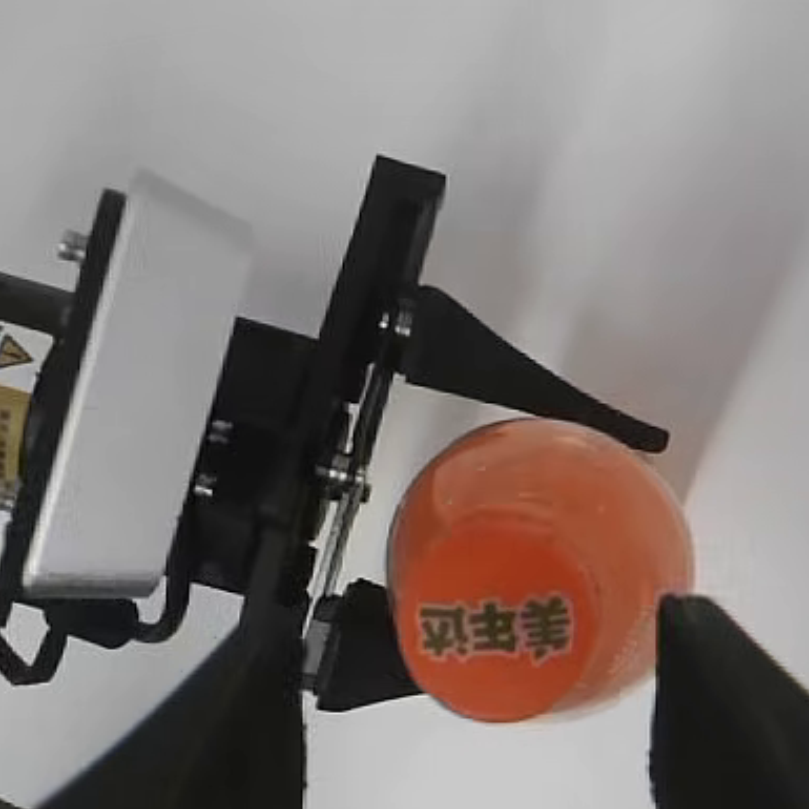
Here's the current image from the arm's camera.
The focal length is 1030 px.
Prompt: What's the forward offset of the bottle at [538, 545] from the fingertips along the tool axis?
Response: approximately 3.0 centimeters

